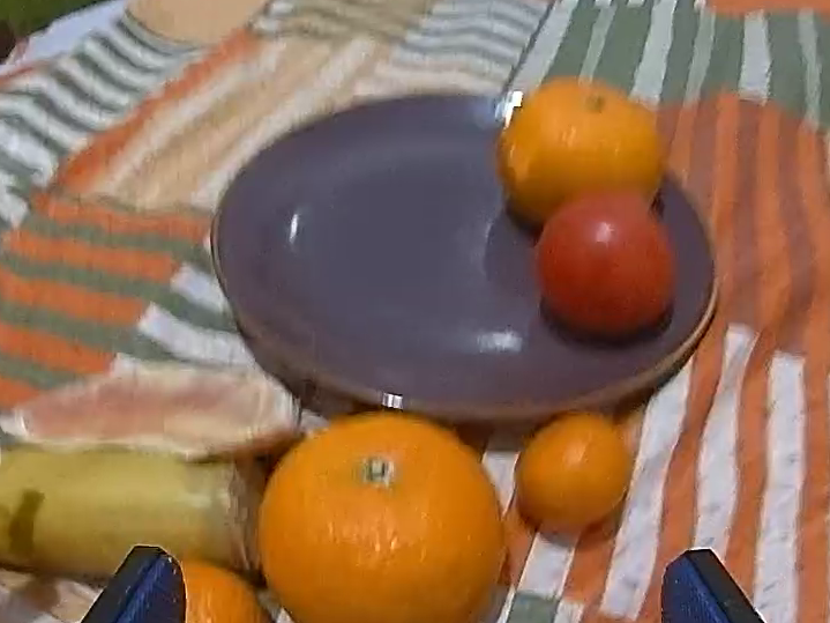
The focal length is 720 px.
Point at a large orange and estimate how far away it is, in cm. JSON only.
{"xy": [379, 518], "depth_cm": 16.1}
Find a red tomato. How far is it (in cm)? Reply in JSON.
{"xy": [603, 251], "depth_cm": 22.1}
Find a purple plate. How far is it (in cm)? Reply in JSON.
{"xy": [372, 261], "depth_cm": 27.1}
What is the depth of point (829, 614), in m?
0.17
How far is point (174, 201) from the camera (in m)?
0.31
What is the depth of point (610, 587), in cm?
18.8
